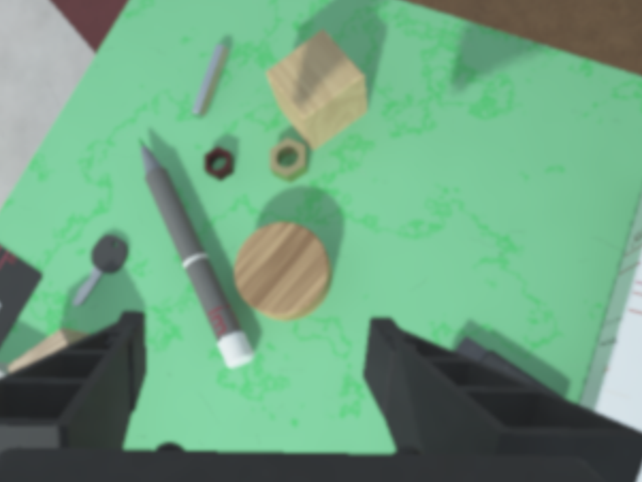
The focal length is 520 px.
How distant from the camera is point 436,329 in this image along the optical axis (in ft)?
0.857

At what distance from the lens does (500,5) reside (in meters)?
0.802

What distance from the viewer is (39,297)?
29.3 cm

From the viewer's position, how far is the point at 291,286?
25.5 centimetres

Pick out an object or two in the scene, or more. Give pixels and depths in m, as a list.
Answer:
- marker (195, 263): 0.271 m
- key (103, 263): 0.291 m
- cylinder (284, 271): 0.258 m
- cube (318, 88): 0.268 m
- nut (282, 154): 0.295 m

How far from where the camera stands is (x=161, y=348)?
0.275m

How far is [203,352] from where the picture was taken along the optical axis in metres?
0.271

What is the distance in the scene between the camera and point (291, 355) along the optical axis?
265mm

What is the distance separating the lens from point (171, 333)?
0.907 feet
